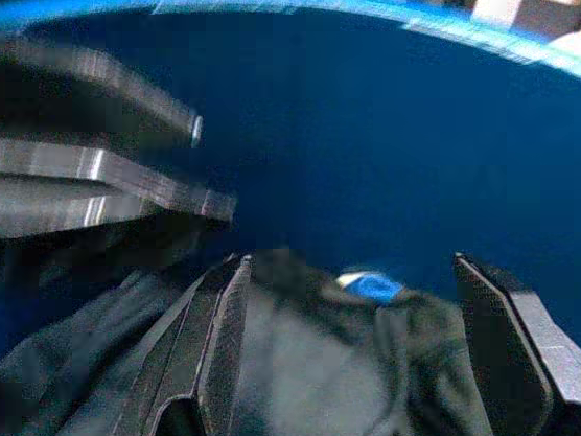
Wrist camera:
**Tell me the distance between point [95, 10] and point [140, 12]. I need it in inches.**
Close to 0.6 inches.

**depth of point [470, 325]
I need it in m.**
About 0.101 meters.

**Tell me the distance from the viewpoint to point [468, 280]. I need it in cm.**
The camera is 10.1 centimeters from point [468, 280].

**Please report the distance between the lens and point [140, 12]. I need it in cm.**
Approximately 16.9 centimeters.

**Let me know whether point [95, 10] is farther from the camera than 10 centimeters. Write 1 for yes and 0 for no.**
1

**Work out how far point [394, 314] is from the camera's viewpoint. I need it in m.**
Depth: 0.246 meters.

